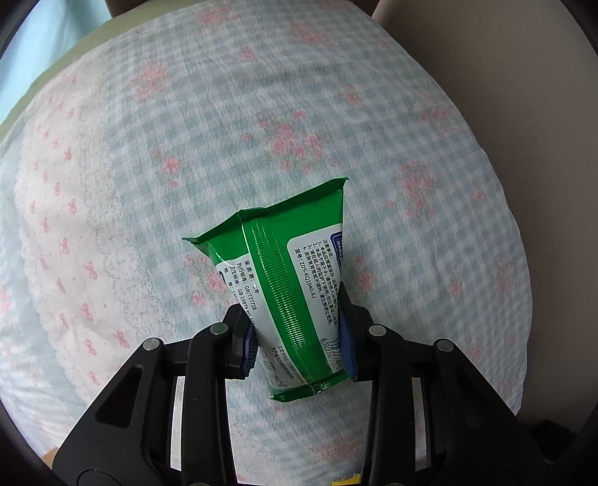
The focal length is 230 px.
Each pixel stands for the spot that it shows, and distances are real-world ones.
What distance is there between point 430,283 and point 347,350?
14.0 centimetres

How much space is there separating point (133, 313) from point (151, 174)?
0.349 ft

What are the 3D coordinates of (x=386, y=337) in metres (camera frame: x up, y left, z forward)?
(-0.037, -0.030, 0.070)

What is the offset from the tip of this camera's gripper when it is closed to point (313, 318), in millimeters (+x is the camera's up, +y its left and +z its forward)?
(-2, -6, -39)

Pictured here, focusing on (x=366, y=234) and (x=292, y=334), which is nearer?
(x=292, y=334)

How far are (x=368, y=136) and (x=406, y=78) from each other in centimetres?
11.0

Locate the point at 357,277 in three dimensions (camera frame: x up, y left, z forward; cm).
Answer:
(-3.4, -4.2, 15.9)

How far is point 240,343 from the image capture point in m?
0.07

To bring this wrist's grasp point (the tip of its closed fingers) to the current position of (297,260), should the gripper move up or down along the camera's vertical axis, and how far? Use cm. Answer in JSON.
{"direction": "up", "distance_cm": 2.3}

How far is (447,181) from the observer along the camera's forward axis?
19.0 centimetres

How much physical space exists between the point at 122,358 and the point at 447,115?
402 millimetres

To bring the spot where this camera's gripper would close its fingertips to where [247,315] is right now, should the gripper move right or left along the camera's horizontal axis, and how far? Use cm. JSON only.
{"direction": "left", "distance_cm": 2.1}

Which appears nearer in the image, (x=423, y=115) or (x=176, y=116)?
(x=176, y=116)

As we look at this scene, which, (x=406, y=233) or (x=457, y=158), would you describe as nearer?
(x=406, y=233)

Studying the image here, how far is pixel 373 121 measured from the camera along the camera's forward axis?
0.18m

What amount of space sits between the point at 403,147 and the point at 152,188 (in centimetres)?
21.0

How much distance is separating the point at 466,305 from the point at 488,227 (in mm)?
92

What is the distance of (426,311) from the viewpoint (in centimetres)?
17.1

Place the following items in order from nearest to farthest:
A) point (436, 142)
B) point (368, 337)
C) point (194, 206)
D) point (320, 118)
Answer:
point (368, 337), point (194, 206), point (320, 118), point (436, 142)

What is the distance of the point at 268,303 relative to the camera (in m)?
0.09

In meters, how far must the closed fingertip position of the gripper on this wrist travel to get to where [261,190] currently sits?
0.07

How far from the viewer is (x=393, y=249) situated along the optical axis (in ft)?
0.56

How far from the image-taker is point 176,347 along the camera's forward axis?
6.8 cm

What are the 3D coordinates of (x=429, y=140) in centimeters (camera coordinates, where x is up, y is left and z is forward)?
(9.0, -13.0, 19.2)

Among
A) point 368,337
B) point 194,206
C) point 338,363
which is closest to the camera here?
point 368,337

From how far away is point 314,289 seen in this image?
0.09 m

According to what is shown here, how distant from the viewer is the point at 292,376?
0.09 m
